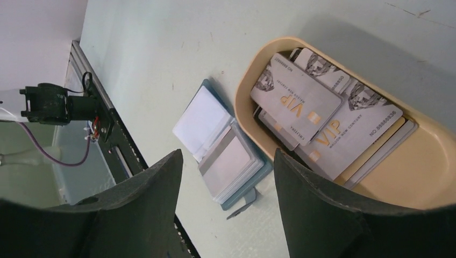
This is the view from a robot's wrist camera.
Input: Need depth of the credit cards at pixel [293, 99] from the camera. Measure in cm. Reply in plain English.
Output: 22 cm.
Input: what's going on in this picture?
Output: a dark two-fingered gripper is over a pale tabletop with a cream container of flat printed cards and a blue-grey holder with white pieces next to it.
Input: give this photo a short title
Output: cards in a cream container
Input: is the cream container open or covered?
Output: it's open at the top.
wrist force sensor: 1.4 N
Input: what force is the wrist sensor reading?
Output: 1.4 N
Input: How wide does the hand have to open to take the credit cards at pixel [293, 99] in cm? Reply in plain English.
Output: Best guess: 5 cm.
